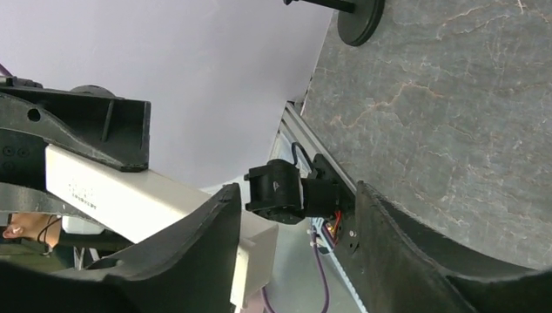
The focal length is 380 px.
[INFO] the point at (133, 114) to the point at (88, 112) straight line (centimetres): 3
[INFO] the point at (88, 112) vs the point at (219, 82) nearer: point at (88, 112)
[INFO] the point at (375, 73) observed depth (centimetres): 56
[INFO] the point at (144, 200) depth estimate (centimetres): 17
